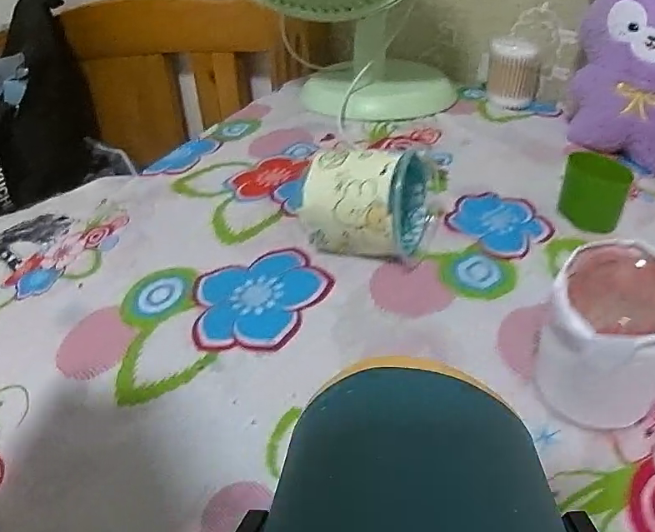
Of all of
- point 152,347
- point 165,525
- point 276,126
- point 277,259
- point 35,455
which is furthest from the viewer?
point 276,126

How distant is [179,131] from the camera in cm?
89.4

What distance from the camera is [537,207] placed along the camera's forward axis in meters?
0.372

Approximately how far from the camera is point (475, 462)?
0.088m

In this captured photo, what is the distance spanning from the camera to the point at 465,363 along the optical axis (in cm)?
25.6

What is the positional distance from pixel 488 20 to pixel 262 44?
0.999 feet

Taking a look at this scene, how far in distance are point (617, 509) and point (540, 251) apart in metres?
0.188

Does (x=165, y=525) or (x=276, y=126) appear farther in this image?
(x=276, y=126)

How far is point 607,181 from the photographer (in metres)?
0.321

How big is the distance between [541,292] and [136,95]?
83.3 centimetres

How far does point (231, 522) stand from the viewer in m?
0.200

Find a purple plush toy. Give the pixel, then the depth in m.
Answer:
[642, 62], 0.387 m

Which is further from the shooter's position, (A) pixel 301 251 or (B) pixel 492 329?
(A) pixel 301 251

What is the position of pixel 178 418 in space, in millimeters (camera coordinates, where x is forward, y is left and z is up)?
(246, 78, -73)

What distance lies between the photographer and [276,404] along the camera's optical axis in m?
0.248

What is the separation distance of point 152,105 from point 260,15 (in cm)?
31.8

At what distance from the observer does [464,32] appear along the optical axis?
0.566 metres

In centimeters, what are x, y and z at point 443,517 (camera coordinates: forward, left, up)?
(7.4, -1.8, -4.0)

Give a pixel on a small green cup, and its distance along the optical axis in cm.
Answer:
[594, 192], 32.9 cm
